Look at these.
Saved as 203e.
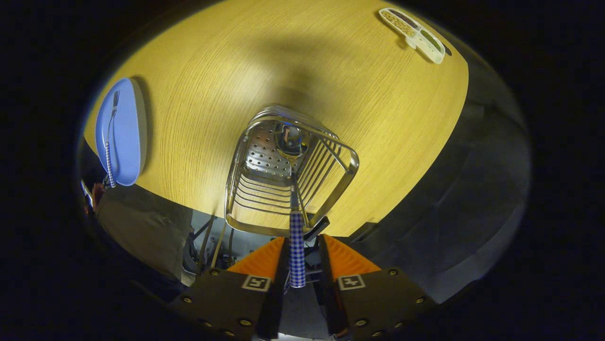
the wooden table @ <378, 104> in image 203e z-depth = 0.173 m
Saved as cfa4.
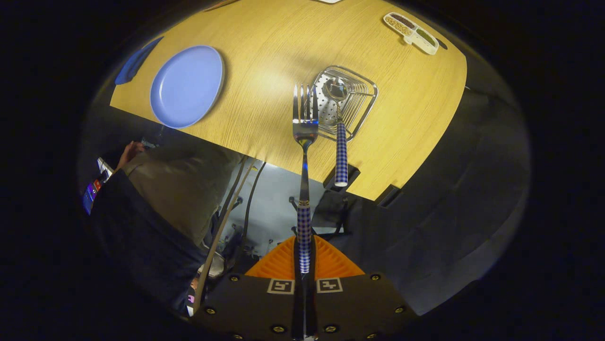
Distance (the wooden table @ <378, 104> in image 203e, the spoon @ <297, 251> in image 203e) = 0.218 m
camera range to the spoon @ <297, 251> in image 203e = 0.113 m
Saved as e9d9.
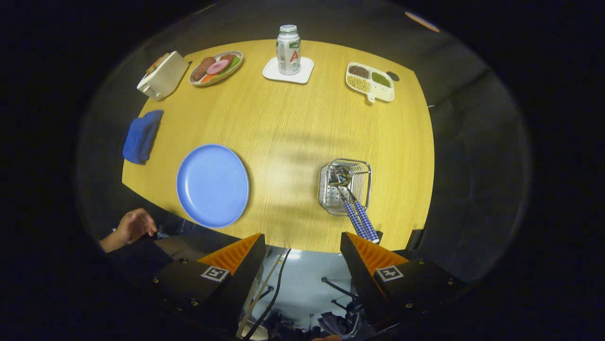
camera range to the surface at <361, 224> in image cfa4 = 1.130 m
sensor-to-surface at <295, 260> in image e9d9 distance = 1.184 m
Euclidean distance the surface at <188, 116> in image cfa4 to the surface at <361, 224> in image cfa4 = 1.274 m
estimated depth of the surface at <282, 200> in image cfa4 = 1.518 m
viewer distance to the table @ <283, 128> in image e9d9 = 0.339 m
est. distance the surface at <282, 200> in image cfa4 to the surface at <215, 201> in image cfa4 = 1.126 m
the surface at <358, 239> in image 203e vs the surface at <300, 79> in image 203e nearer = The surface at <300, 79> in image 203e
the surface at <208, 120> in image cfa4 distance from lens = 0.253 m
